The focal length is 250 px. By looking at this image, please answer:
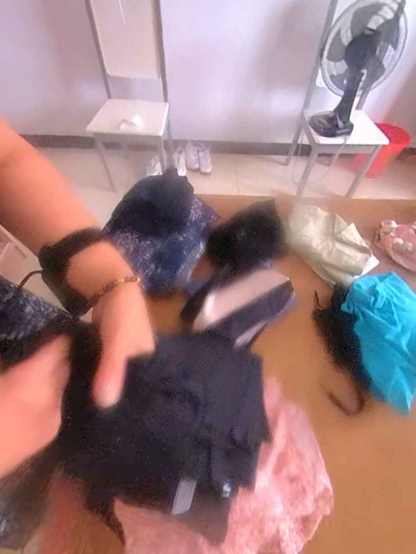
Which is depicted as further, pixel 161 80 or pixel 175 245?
pixel 161 80

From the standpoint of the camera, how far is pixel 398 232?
785 millimetres

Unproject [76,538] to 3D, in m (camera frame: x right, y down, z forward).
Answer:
(-0.215, 0.430, 0.413)

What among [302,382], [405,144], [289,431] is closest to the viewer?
[289,431]

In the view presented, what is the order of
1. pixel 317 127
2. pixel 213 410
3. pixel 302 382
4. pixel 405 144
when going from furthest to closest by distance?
1. pixel 405 144
2. pixel 317 127
3. pixel 302 382
4. pixel 213 410

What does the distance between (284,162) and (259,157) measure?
21.6cm

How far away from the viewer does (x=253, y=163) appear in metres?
2.14

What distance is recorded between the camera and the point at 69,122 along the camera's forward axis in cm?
189.5

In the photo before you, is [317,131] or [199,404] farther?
[317,131]

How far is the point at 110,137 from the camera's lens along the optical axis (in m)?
1.53

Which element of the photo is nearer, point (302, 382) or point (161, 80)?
point (302, 382)

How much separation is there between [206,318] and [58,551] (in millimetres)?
464

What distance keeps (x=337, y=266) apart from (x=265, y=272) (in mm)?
225

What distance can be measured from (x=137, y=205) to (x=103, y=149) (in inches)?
48.35

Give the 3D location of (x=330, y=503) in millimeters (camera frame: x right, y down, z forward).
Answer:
(218, 406, 443)

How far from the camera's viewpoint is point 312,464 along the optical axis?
1.576ft

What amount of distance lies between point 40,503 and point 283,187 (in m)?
2.22

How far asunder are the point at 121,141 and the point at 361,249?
1489 millimetres

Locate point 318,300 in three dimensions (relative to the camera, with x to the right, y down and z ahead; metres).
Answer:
(0.308, 0.065, 0.700)

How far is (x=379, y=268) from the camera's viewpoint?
0.77 m

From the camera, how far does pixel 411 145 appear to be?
1.75 m

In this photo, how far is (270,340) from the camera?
67.0 cm

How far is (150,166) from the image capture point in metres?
1.77
